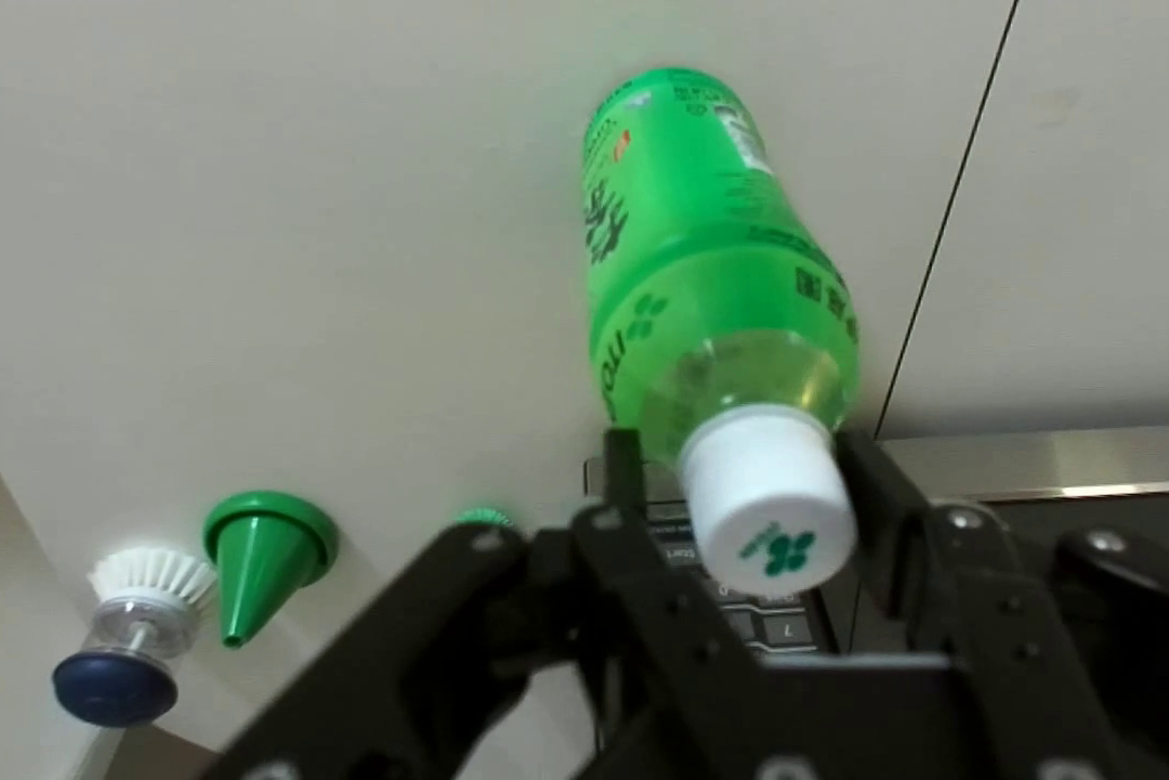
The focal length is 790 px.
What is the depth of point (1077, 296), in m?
0.36
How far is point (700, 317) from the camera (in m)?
0.17
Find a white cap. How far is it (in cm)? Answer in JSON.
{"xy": [764, 491], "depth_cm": 14.2}
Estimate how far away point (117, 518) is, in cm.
42.7
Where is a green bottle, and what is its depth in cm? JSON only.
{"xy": [721, 310], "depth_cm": 16.8}
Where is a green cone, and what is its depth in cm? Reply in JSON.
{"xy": [270, 532], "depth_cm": 40.8}
